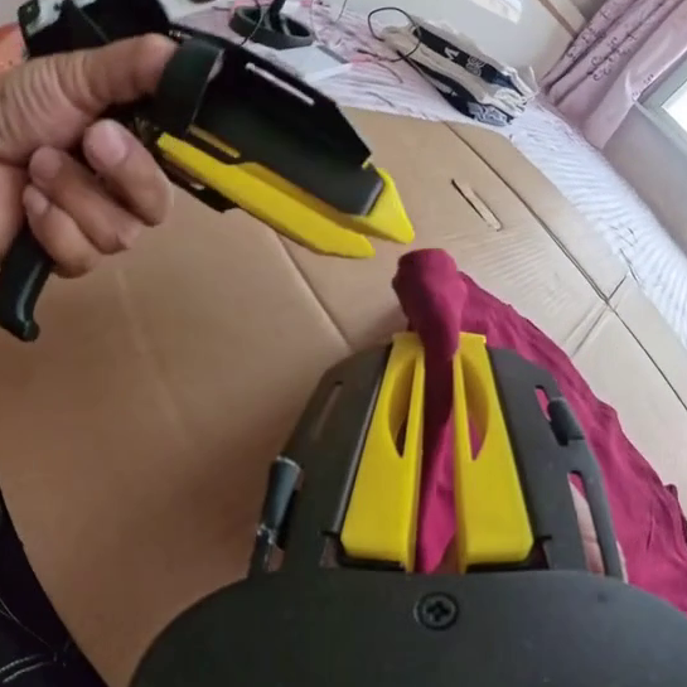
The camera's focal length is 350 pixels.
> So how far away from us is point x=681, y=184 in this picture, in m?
Point x=681, y=184 sits about 1.875 meters away.
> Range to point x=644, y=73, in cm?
About 162.9 centimeters from the camera.
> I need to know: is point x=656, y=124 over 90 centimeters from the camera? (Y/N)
Y.
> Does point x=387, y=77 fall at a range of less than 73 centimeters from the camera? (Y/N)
N.
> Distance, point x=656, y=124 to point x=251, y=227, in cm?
I'd say 345.5 centimeters.
